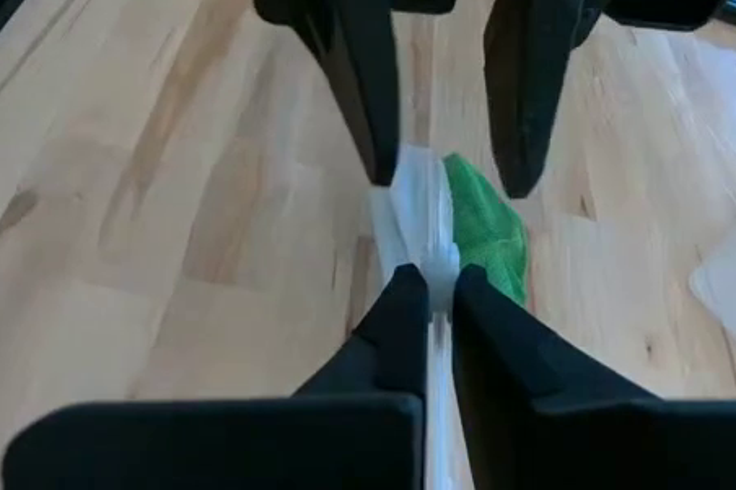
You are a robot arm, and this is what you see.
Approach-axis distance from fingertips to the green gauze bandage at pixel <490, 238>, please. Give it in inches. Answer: 6.5
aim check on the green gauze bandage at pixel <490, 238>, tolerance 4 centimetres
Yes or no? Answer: no
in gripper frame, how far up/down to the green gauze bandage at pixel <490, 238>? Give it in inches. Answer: down: 2.6
